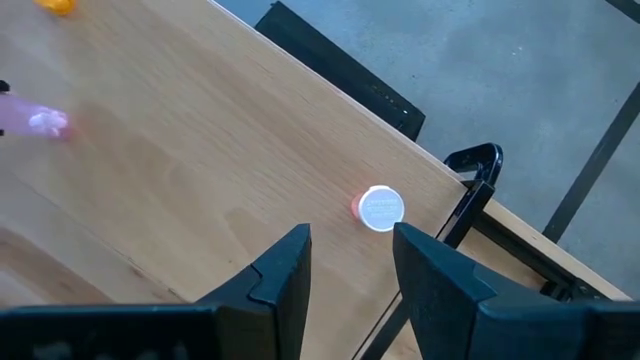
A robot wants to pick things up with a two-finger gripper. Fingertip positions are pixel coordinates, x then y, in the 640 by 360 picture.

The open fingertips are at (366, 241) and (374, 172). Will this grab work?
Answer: Yes

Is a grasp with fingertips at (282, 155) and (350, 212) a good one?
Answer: No

